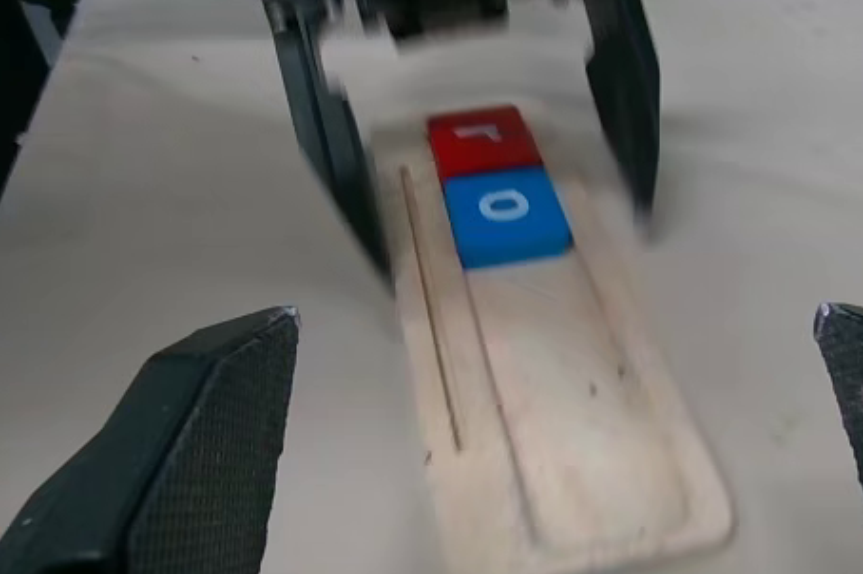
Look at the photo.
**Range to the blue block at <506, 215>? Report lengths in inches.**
8.1 inches

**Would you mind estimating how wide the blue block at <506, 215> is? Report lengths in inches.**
1.2 inches

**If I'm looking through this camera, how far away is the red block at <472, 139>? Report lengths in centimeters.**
23.1 centimeters

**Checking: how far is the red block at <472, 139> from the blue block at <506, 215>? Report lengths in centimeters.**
3.7 centimeters

